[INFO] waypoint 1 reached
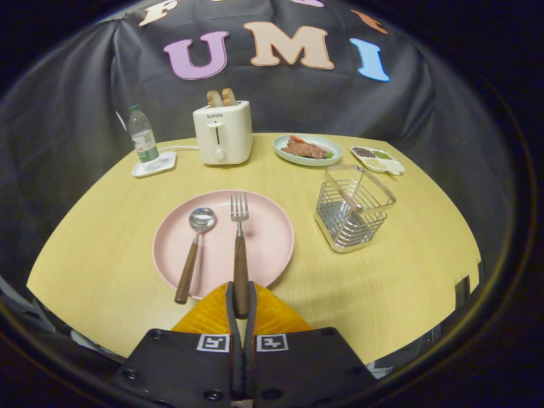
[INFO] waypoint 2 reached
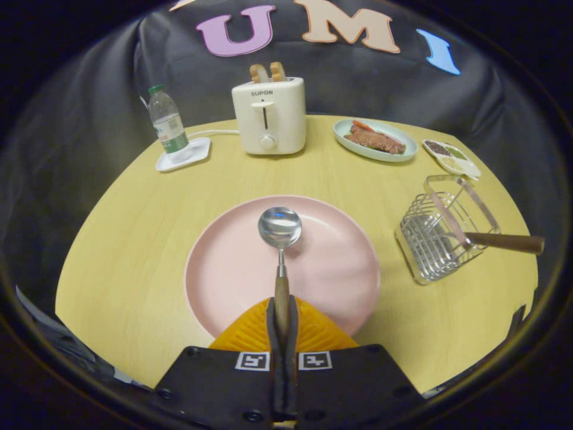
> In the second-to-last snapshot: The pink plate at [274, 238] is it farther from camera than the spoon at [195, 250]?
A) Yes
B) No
A)
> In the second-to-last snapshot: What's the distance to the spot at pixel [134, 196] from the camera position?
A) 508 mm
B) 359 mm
B)
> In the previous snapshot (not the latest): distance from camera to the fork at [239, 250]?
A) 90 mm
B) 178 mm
B)
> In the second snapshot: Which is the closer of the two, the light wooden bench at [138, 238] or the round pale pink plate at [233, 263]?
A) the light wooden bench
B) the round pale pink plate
B)
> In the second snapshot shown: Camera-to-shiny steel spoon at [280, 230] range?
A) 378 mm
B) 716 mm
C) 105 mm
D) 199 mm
D)
